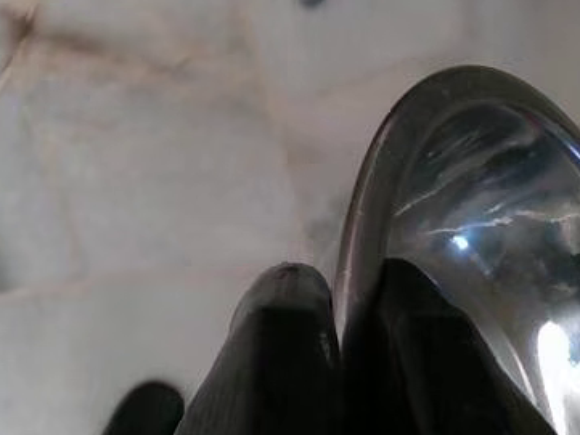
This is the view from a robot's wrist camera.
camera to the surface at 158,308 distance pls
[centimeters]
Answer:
65.5 centimeters
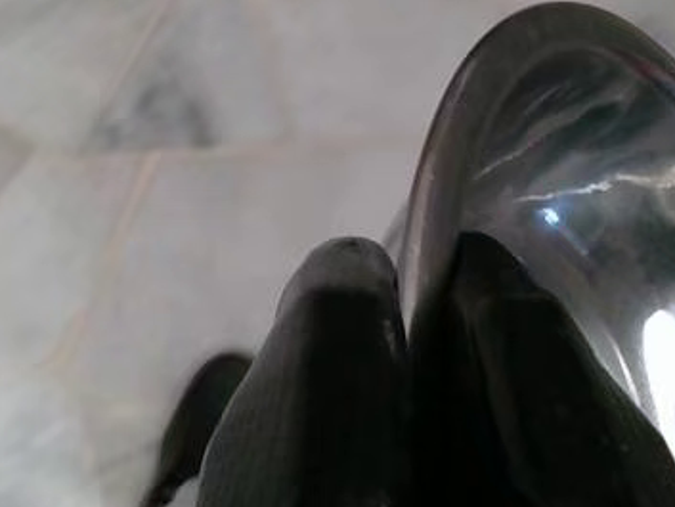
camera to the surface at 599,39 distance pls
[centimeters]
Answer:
14.2 centimeters
